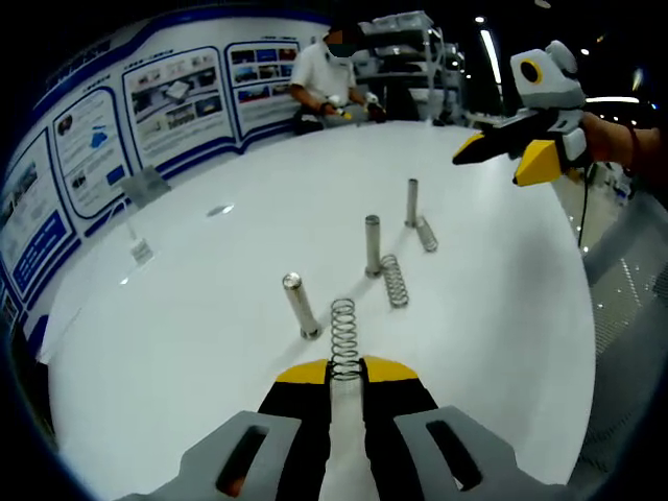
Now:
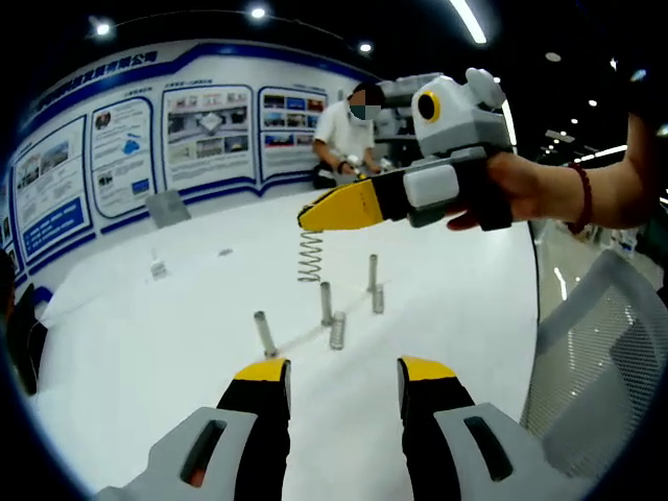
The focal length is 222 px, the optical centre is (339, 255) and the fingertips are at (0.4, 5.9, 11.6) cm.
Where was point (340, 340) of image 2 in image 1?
[403, 293]
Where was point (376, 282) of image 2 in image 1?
[416, 213]
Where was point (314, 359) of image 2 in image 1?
[377, 326]
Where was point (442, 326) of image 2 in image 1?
[505, 260]
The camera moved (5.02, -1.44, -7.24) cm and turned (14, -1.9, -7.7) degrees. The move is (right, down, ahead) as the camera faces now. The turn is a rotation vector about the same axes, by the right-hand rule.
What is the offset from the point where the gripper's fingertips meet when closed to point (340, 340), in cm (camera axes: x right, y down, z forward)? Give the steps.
In image 1: (403, 293)
Lens distortion: small
Corrected for the turn = (403, 293) rotated by (-14, 1.9, 7.7) degrees = (407, 363)
Disparity in x = 407 − 340 = 67 px
Pixels from centre = 407 − 339 = 68 px
Depth = (focal length × move right − pixels from centre × move ahead) / disparity = (222 × 5.02 − 68 × (-7.24)) / 67 = (1114.44 − (-492.32)) / 67 = 1606.76 / 67 = 24.0 cm
Right of the camera ≈ 0.2 cm
Down from the camera ≈ 9.6 cm
From the fingertips = (right, down, depth) − fingertips = (0.2, 9.6, 24.0) − (0.4, 5.9, 11.6) = (-0.2, 3.7, 12.4) cm
Would closing now pinch that exact spot? no
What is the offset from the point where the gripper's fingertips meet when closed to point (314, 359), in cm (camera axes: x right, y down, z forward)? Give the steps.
In image 1: (377, 326)
Lens distortion: small
Corrected for the turn = (377, 326) rotated by (-14, 1.9, 7.7) degrees = (375, 399)
Disparity in x = 375 − 314 = 61 px
Pixels from centre = 375 − 339 = 36 px
Depth = (focal length × move right − pixels from centre × move ahead) / disparity = (222 × 5.02 − 36 × (-7.24)) / 61 = (1114.44 − (-260.64)) / 61 = 1375.08 / 61 = 22.5 cm
Right of the camera ≈ -2.7 cm
Down from the camera ≈ 11.5 cm
From the fingertips = (right, down, depth) − fingertips = (-2.7, 11.5, 22.5) − (0.4, 5.9, 11.6) = (-3.1, 5.6, 10.9) cm
Would closing now pinch that exact spot? no
